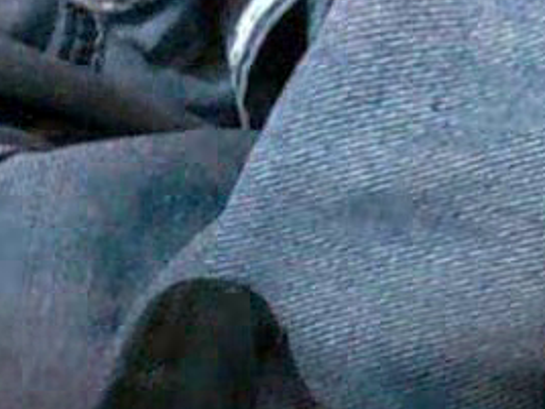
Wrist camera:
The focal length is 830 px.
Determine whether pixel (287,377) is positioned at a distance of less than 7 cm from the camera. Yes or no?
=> no
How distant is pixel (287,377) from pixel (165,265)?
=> 2.3 cm
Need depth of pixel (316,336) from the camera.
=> 9.8 cm
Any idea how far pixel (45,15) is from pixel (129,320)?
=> 7.6 cm
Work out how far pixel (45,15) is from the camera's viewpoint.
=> 16.1 cm
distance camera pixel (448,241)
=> 9.6 cm
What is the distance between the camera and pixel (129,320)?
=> 10.9 cm
